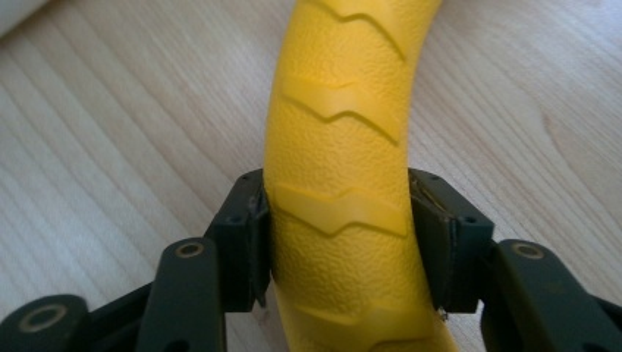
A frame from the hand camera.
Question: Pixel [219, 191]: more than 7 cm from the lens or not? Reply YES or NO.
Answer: YES

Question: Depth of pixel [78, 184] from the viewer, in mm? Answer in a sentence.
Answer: The camera sees pixel [78, 184] at a depth of 112 mm.

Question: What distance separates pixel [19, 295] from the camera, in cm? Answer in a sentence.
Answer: Seen from the camera, pixel [19, 295] lies at a depth of 10.7 cm.

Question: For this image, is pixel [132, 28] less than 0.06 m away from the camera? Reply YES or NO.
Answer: NO

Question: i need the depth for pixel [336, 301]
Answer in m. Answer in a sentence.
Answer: Relative to the camera, pixel [336, 301] sits at a depth of 0.067 m.

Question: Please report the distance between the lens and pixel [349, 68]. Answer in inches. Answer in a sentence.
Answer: Looking through the camera, pixel [349, 68] is about 2.7 in away.

